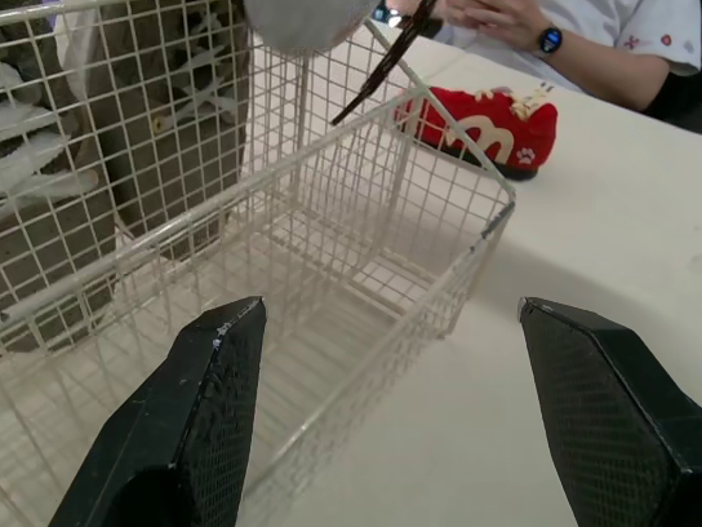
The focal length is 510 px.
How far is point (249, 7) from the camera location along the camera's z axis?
0.200 meters

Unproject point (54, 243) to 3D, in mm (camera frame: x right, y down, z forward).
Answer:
(-125, -9, 212)

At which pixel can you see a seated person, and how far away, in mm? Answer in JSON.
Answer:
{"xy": [583, 17], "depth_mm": 970}

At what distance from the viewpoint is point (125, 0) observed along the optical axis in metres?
0.191

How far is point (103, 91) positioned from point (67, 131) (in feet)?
0.096

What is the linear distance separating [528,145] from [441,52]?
315 mm

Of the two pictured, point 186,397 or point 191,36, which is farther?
point 191,36

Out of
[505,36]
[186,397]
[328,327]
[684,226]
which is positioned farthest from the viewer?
[505,36]

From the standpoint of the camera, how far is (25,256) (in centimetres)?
20.5

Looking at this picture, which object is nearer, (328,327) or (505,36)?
(328,327)

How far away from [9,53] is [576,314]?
0.621 feet

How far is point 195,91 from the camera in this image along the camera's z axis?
0.813 feet

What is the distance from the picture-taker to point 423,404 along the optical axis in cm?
28.6

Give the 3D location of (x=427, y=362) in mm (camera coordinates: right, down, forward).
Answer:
(47, 60, 310)

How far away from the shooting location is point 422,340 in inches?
12.49

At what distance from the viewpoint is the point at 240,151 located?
0.302 m

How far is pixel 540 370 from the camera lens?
0.310 feet

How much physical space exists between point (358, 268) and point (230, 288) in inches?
3.49
